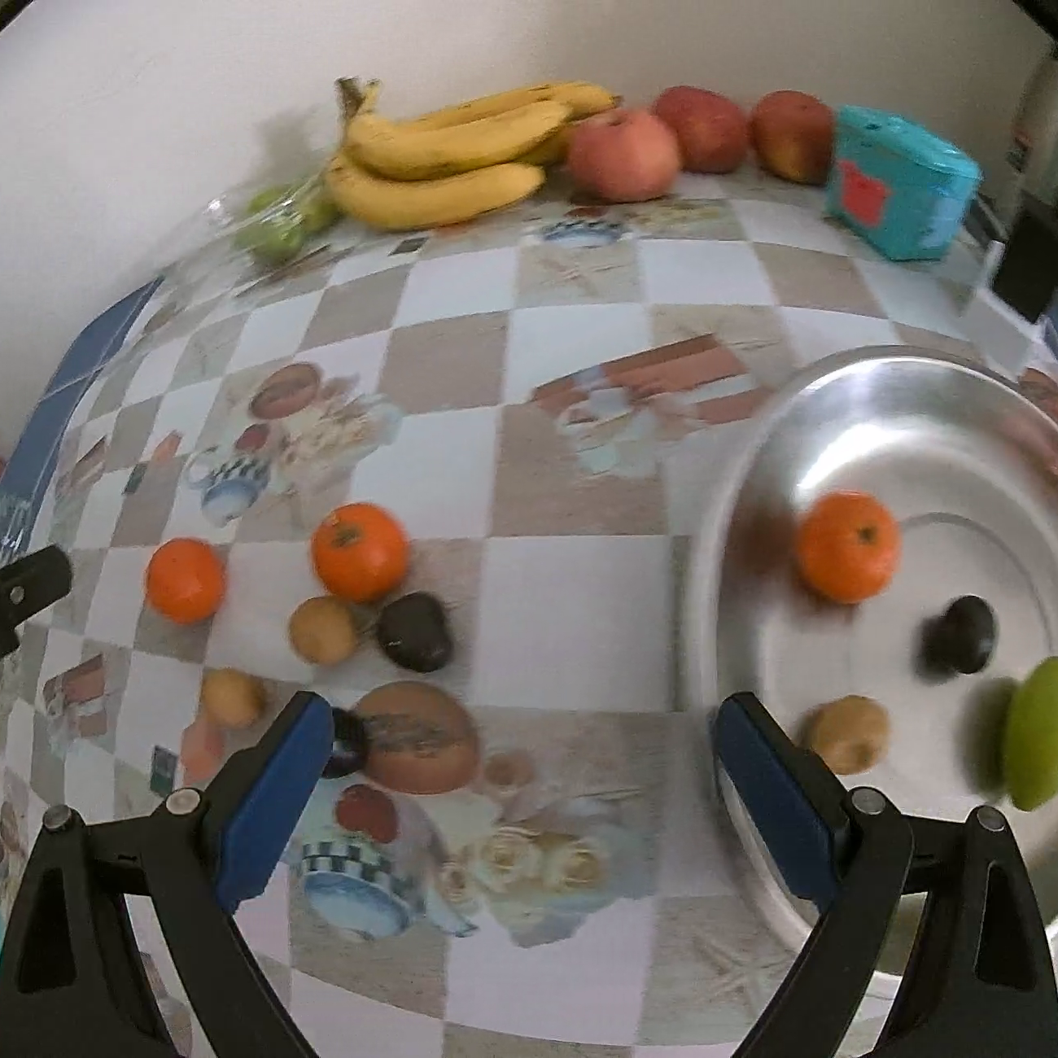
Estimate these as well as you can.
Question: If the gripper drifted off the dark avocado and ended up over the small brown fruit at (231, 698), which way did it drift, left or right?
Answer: Left.

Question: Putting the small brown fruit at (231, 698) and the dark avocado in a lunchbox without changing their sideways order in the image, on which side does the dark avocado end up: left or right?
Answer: Right.

